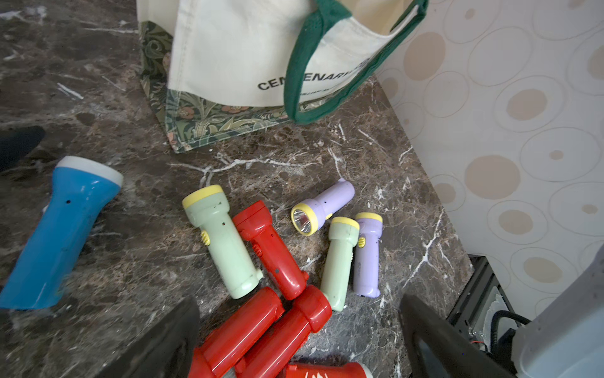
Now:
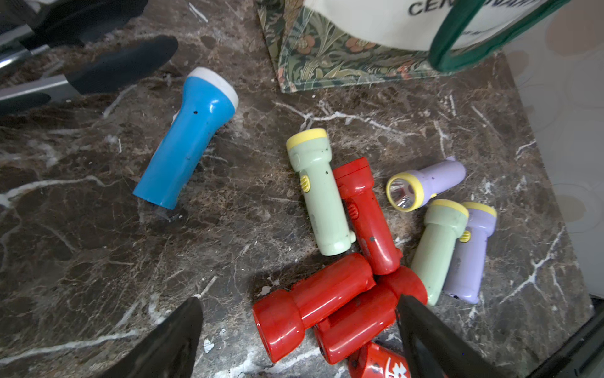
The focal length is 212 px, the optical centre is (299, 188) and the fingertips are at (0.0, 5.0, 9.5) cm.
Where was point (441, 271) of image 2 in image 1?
[342, 279]
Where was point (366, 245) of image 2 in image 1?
[273, 277]
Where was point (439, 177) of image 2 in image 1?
[330, 200]
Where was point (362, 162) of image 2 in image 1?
[258, 205]
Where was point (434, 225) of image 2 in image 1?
[334, 240]
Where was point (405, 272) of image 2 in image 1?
[311, 291]
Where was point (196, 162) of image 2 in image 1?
[79, 247]
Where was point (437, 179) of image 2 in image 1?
[329, 202]
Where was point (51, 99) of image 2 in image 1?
out of view
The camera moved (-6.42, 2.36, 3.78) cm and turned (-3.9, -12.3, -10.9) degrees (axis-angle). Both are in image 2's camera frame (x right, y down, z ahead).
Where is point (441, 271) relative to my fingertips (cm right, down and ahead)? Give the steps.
Match in image 1: (342, 279)
Lens distortion: small
Without the rotation = (342, 279) rotated by (3.9, 12.3, 10.9) degrees = (372, 278)
Disparity in x = 372 − 441 = -69 px
Pixels from centre = 372 − 299 = 73 px
Depth = (focal length × move right − pixels from centre × move ahead) ÷ disparity = (212 × (-6.42) − 73 × 3.78) ÷ (-69) = (-1361.04 − 275.94) ÷ (-69) = -1636.98 ÷ (-69) = 23.7 cm
Right of the camera ≈ 15.9 cm
Down from the camera ≈ 8.6 cm
From the fingertips = (right, down, depth) − fingertips = (15.9, 8.6, 23.7) − (0.0, 5.0, 9.5) = (15.9, 3.6, 14.2) cm
Between the fingers? no
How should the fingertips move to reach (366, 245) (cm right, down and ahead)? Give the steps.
Match in image 1: (273, 277)
Lens distortion: small
Without the rotation = (273, 277) rotated by (3.9, 12.3, 10.9) degrees = (304, 258)
Disparity in x = 304 − 366 = -62 px
Pixels from centre = 304 − 299 = 5 px
Depth = (focal length × move right − pixels from centre × move ahead) ÷ disparity = (212 × (-6.42) − 5 × 3.78) ÷ (-62) = (-1361.04 − 18.9) ÷ (-62) = -1379.94 ÷ (-62) = 22.3 cm
Right of the camera ≈ 7.1 cm
Down from the camera ≈ 5.6 cm
From the fingertips = (right, down, depth) − fingertips = (7.1, 5.6, 22.3) − (0.0, 5.0, 9.5) = (7.1, 0.6, 12.8) cm
Between the fingers? no
